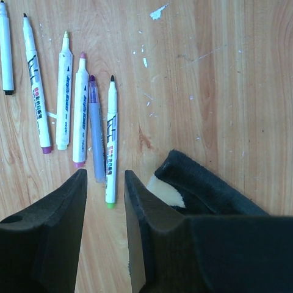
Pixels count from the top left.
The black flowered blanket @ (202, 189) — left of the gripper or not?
no

